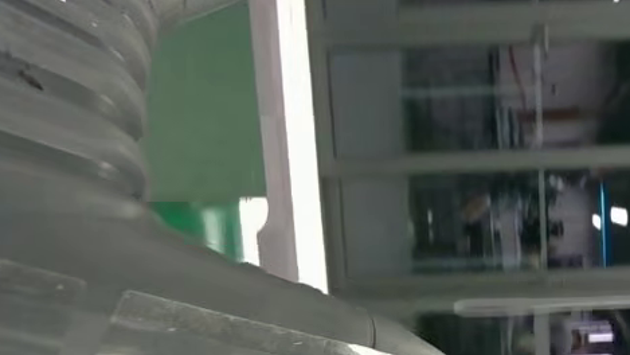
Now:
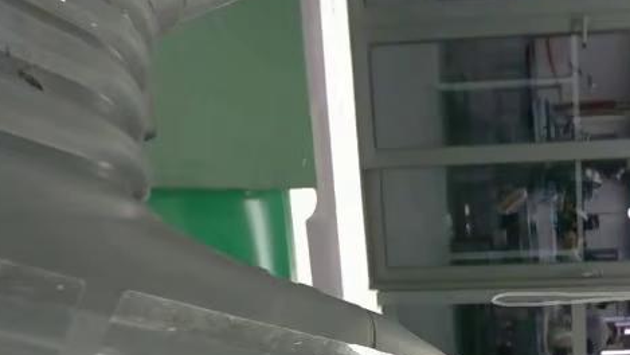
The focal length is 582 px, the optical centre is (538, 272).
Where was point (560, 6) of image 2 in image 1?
[523, 15]
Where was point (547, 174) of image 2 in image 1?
[510, 181]
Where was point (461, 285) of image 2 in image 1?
[423, 293]
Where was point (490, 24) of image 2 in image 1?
[453, 32]
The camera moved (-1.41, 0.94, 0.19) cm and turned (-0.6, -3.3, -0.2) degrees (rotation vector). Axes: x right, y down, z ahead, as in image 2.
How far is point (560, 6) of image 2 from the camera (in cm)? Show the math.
Match in image 1: (523, 15)
Lens distortion: small
Corrected for the turn = (523, 15) rotated by (0.6, 3.3, 0.2) degrees = (557, 8)
Disparity in x = 557 - 560 = -3 px, too small to triangulate
Depth by eye ≈ 273.3 cm
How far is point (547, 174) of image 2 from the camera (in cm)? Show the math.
Match in image 1: (510, 181)
Lens distortion: small
Corrected for the turn = (510, 181) rotated by (0.6, 3.3, 0.2) degrees = (544, 175)
Disparity in x = 544 - 547 = -3 px, too small to triangulate
Depth by eye ≈ 293.2 cm
